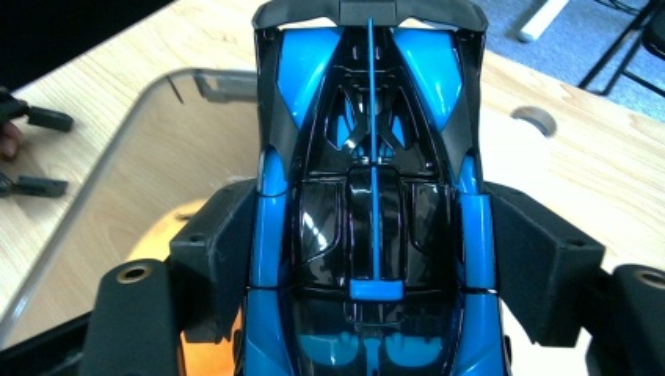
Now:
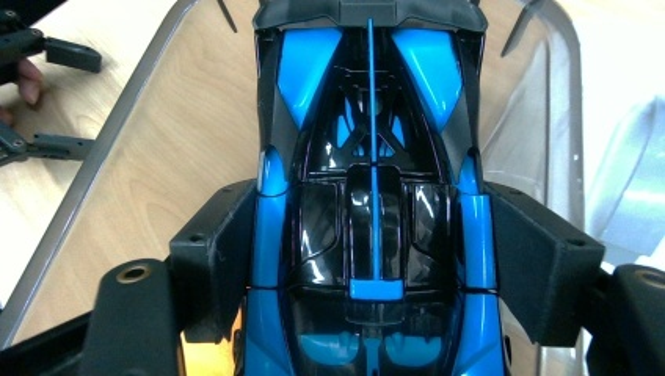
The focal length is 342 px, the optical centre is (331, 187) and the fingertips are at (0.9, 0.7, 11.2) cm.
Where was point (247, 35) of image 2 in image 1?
[193, 107]
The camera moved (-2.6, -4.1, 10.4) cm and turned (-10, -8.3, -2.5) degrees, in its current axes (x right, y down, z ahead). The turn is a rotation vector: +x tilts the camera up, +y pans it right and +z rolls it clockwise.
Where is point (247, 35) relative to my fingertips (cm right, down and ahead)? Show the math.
In image 1: (193, 107)
Lens distortion: small
Without the rotation = (193, 107) rotated by (10, 8.3, 2.5) degrees = (247, 41)
Shift in y = 41 - 35 = 6 px, too small to triangulate
Depth by eye: about 31.4 cm
Right of the camera: about -7.8 cm
Down from the camera: about -14.1 cm
Offset = (right, down, depth) - fingertips = (-7.8, -14.1, 31.4) - (0.9, 0.7, 11.2) = (-8.7, -14.8, 20.2) cm
If I closed now, would that point be between the fingertips? no
